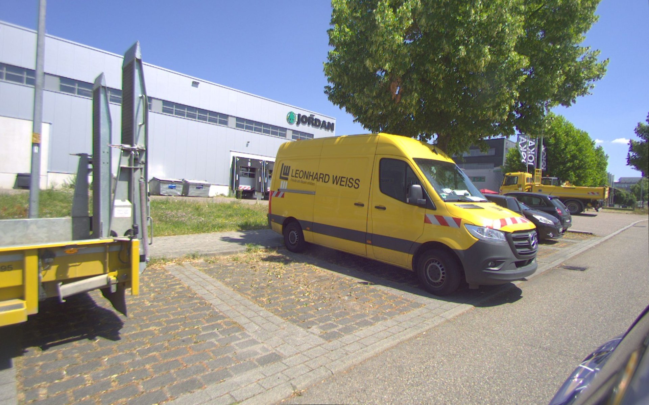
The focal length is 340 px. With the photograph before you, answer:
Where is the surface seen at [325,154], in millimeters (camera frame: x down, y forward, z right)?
(-914, 7180, 107)

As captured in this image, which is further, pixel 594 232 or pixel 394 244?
pixel 594 232

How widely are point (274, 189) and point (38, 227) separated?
15.9 ft

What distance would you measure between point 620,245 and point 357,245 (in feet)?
30.7

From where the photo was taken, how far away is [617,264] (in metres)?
7.66

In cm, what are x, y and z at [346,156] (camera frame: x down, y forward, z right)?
(-82, 670, 53)

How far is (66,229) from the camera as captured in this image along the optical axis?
182 inches

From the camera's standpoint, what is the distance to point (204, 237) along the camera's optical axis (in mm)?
8427

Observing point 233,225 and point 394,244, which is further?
point 233,225

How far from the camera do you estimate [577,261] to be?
25.7 feet

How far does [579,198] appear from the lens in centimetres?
2237

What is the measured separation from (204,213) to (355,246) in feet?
23.5

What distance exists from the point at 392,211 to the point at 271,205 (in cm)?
368

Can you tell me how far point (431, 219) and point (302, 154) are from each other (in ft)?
11.8

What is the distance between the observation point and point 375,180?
6.06 meters

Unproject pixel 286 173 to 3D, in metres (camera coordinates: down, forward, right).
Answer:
(-0.58, 8.16, -0.83)

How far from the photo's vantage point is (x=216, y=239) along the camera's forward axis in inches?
323

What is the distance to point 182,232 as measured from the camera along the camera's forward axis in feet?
29.3

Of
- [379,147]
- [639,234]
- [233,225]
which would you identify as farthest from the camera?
[639,234]

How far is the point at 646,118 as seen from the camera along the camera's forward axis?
2925cm

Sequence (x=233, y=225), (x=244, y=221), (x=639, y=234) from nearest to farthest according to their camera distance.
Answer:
(x=233, y=225) → (x=244, y=221) → (x=639, y=234)

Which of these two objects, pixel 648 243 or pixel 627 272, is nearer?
pixel 627 272

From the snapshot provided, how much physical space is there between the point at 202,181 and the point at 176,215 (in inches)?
789
